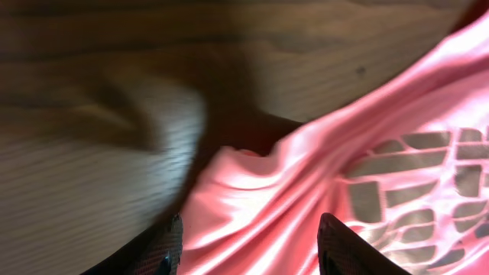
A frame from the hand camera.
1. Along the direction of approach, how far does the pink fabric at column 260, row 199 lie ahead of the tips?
4.1 cm
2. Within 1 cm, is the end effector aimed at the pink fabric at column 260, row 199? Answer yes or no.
no
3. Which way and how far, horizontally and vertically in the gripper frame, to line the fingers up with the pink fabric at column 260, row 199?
right: 0.9 cm; down: 2.2 cm
